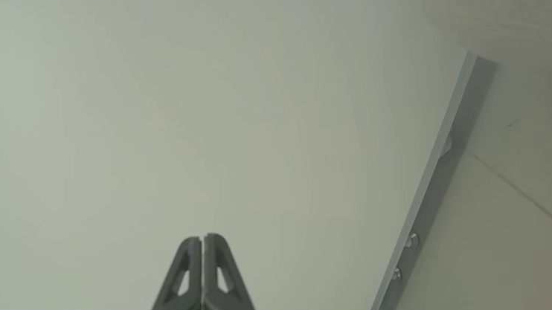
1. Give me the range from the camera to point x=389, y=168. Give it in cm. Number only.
81.4
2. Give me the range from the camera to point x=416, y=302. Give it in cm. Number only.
93.3
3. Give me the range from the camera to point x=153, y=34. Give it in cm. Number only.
63.4
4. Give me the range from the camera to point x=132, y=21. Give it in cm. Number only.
62.0
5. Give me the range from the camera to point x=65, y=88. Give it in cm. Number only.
63.3
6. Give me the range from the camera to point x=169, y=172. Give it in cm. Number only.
73.3
